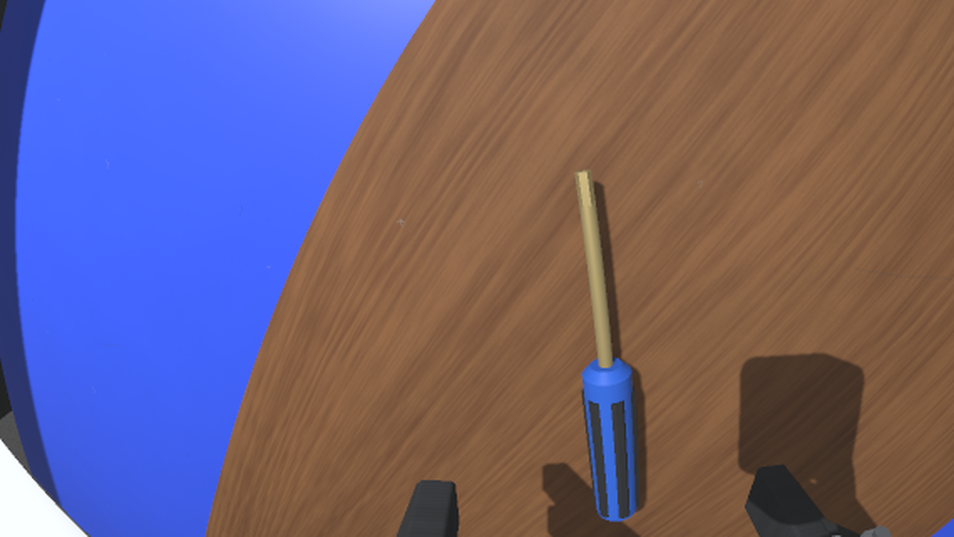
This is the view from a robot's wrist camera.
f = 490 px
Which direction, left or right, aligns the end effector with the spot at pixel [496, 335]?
Left, I think.

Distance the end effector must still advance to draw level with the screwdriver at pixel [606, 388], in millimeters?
About 38 millimeters, forward only.

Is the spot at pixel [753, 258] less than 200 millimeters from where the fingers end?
Yes.

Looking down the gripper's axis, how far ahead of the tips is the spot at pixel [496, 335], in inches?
About 2.4 inches along the axis.

